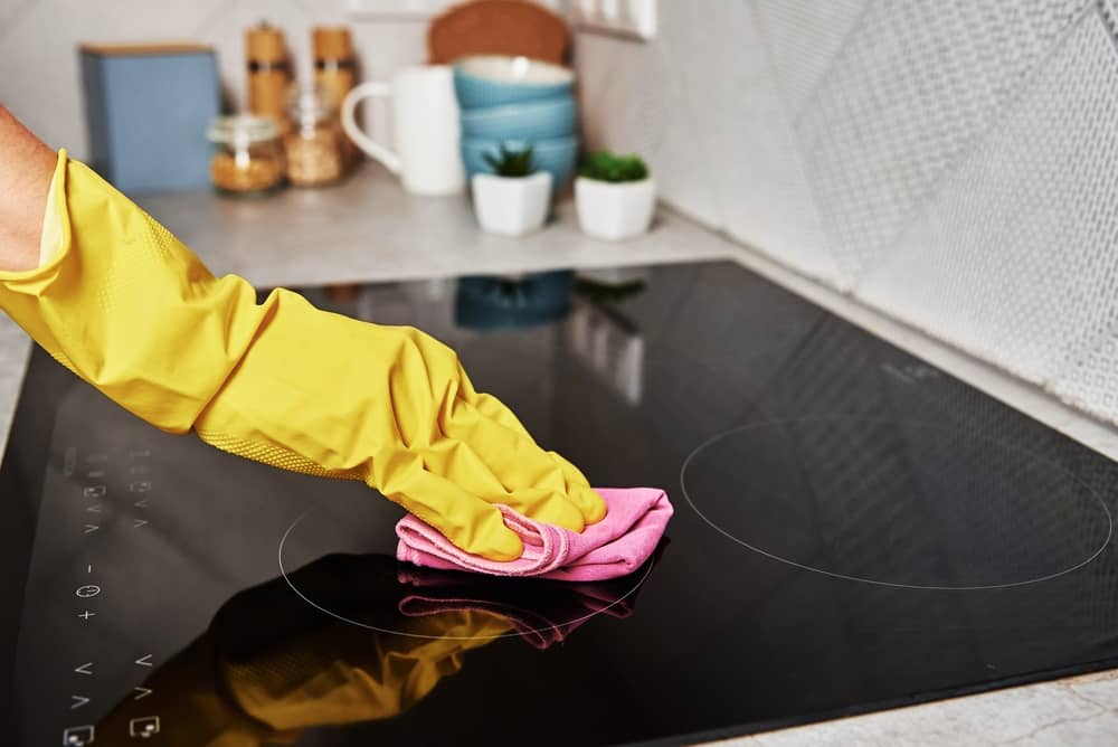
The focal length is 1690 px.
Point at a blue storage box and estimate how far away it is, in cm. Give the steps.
Pixel: (150, 113)
Endpoints: (140, 45), (161, 188)
Span in the image = √((161 - 140)² + (188 - 45)²) = 145 px
Physical span ≈ 16.1 cm
Depth = focal length · physical span / span in the image = 1690 · 16.1 / 145 = 187.6 cm
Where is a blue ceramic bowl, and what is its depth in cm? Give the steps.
Pixel: (508, 81)
Endpoints: (454, 82), (574, 79)
Span in the image = √((574 - 454)² + (82 - 79)²) = 120 px
Physical span ≈ 12.6 cm
Depth = focal length · physical span / span in the image = 1690 · 12.6 / 120 = 177.4 cm
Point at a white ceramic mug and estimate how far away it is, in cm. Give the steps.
Pixel: (415, 129)
Endpoints: (392, 77), (446, 194)
Span in the image = √((446 - 392)² + (194 - 77)²) = 129 px
Physical span ≈ 14.3 cm
Depth = focal length · physical span / span in the image = 1690 · 14.3 / 129 = 187.3 cm
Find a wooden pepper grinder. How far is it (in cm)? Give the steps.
Pixel: (335, 72)
Endpoints: (328, 26), (350, 166)
Span in the image = √((350 - 328)² + (166 - 26)²) = 142 px
Physical span ≈ 16.6 cm
Depth = focal length · physical span / span in the image = 1690 · 16.6 / 142 = 197.6 cm
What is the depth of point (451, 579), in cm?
113.1
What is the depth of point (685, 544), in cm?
117.2
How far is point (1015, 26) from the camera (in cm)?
135.3
